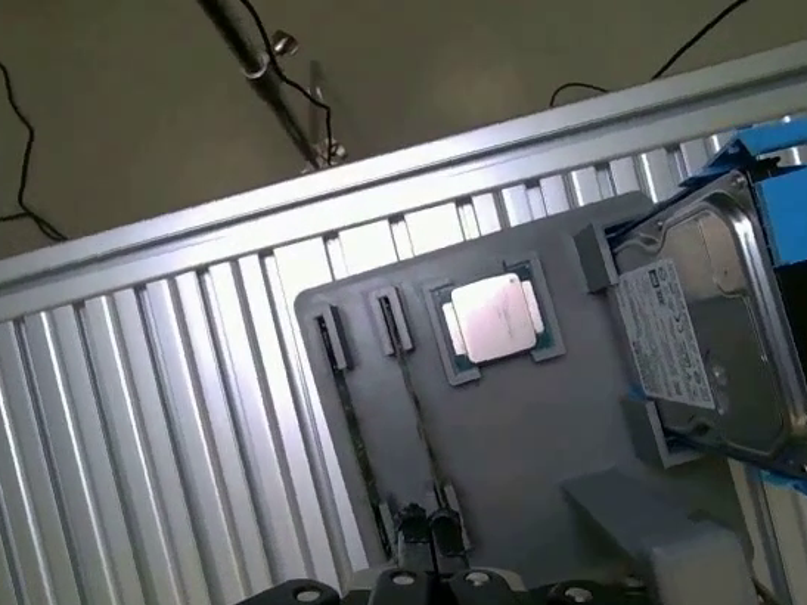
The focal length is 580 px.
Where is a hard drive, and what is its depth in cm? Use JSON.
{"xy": [736, 338], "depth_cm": 19.1}
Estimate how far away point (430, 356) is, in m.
0.325
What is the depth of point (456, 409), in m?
0.324
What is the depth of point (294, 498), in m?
0.341
